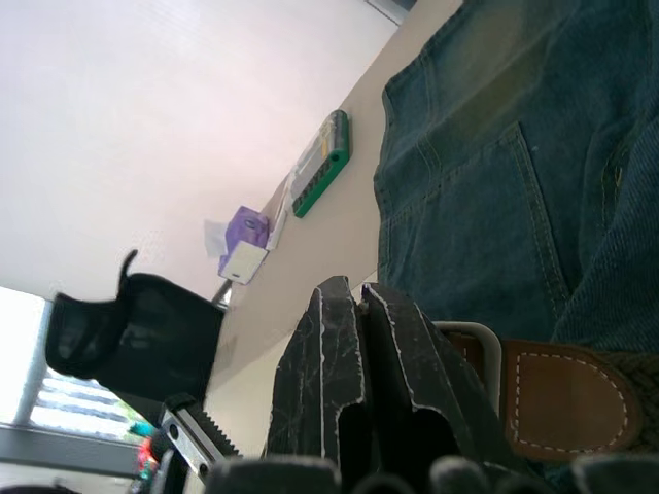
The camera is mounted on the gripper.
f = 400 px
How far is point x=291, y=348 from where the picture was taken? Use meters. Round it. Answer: 0.07 m
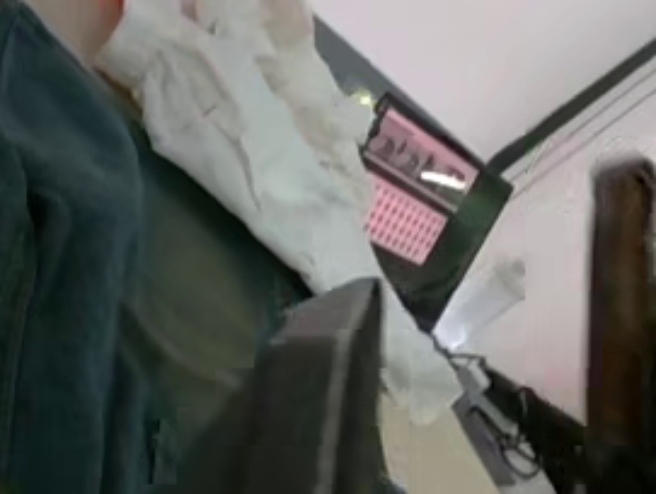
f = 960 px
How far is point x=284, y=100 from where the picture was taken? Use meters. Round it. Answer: 0.65 m
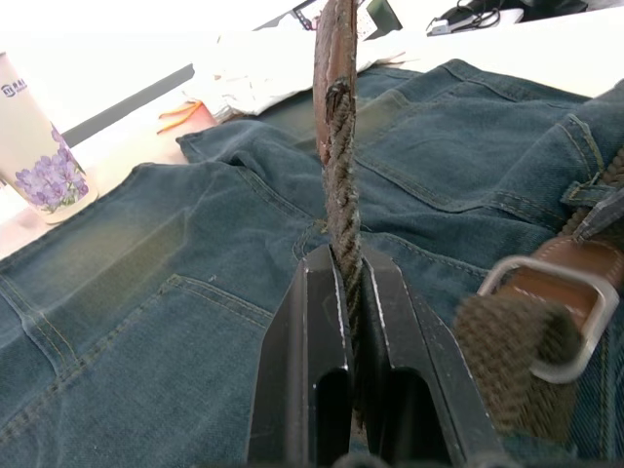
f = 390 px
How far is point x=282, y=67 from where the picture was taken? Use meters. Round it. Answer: 0.48 m
